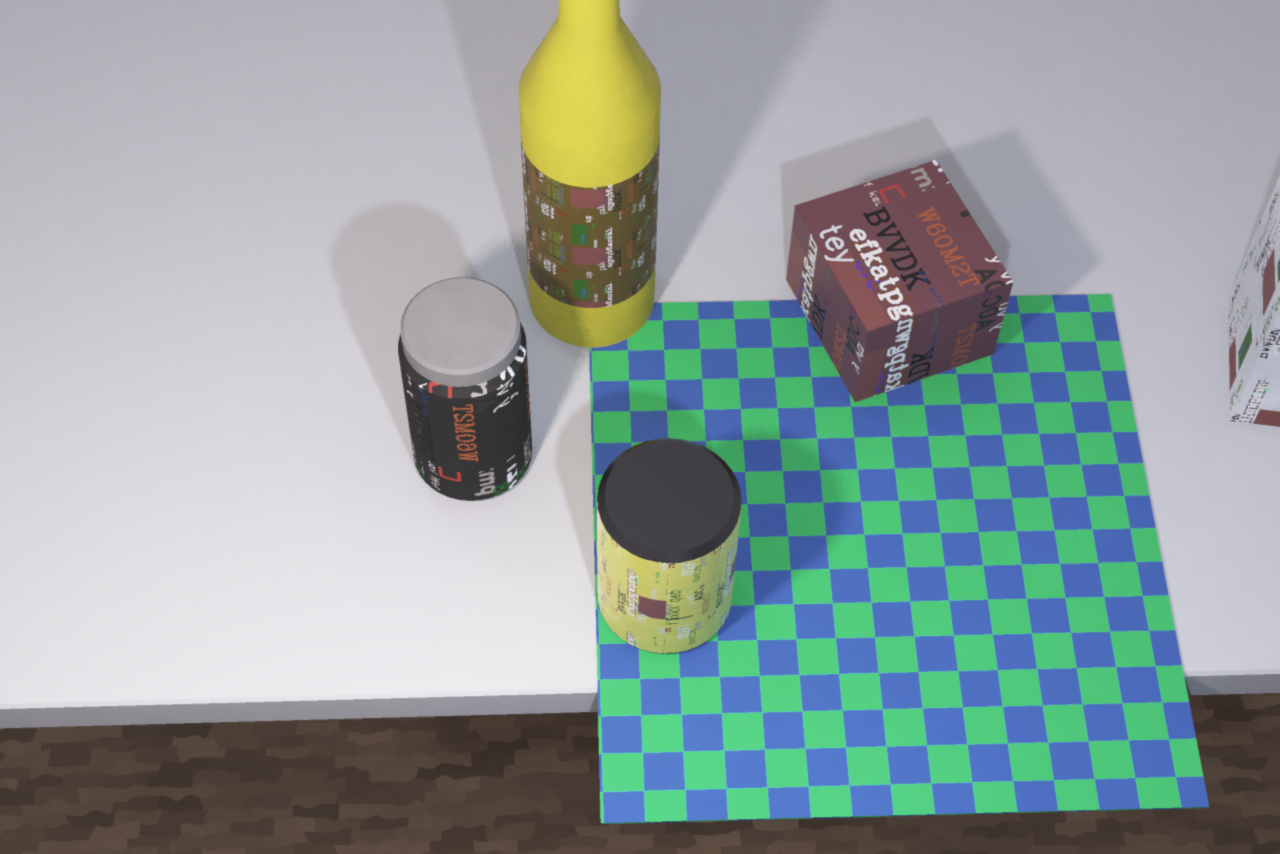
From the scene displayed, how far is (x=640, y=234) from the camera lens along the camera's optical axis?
1184mm

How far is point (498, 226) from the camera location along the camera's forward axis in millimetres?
1306

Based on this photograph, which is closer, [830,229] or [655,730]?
[655,730]

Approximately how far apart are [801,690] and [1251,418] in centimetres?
32.2

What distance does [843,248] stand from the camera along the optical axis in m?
1.21

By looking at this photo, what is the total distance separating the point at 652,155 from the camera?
113.9cm

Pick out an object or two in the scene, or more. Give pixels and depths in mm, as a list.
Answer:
- jar (466, 388): 1102 mm
- can (667, 544): 1057 mm

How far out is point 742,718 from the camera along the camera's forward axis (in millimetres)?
1126

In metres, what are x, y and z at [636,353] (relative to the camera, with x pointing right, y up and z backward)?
(-0.002, 0.044, -1.253)

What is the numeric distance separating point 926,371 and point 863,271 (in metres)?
0.08

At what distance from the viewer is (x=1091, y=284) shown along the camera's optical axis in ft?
4.22

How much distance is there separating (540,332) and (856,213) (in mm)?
202

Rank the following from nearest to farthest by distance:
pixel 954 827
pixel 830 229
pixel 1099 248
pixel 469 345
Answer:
1. pixel 469 345
2. pixel 830 229
3. pixel 1099 248
4. pixel 954 827

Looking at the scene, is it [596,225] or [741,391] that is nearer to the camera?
[596,225]

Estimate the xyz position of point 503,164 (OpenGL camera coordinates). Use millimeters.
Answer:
(-86, 166, -1333)

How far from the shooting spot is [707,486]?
1.07 m

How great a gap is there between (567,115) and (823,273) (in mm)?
202

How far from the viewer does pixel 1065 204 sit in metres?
1.32
